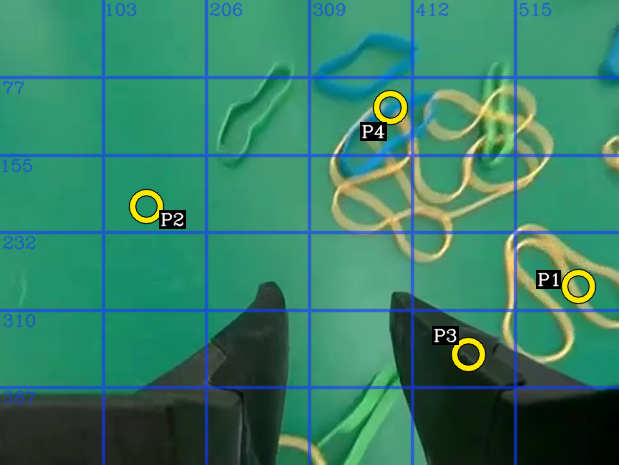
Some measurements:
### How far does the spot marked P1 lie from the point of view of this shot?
243 mm.

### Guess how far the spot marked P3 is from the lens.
71 mm.

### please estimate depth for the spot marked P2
238 mm.

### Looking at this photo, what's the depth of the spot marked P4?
270 mm.

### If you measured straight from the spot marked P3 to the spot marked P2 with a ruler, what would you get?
209 mm.

